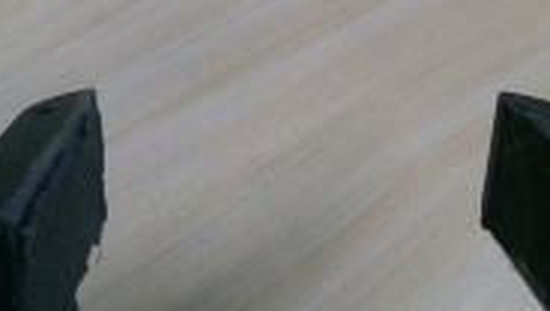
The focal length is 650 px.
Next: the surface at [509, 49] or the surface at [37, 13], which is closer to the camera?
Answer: The surface at [37, 13].
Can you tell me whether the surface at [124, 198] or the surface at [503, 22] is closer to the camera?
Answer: The surface at [124, 198].
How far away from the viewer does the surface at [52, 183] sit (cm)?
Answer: 7.5cm.
